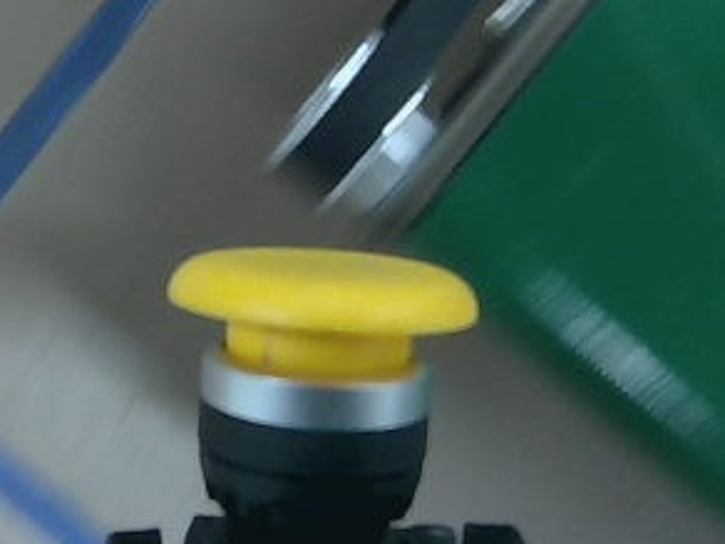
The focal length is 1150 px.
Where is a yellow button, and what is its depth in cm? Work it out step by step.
Location: (309, 314)
Edge pixels: (199, 314), (475, 314)
Apparent span = 475 - 199 = 276 px
Physical span ≈ 3.5 cm
Depth = focal length × physical span / apparent span = 1150 × 3.5 / 276 = 14.6 cm
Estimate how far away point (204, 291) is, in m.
0.148
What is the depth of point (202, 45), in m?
0.285
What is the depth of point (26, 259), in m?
0.283
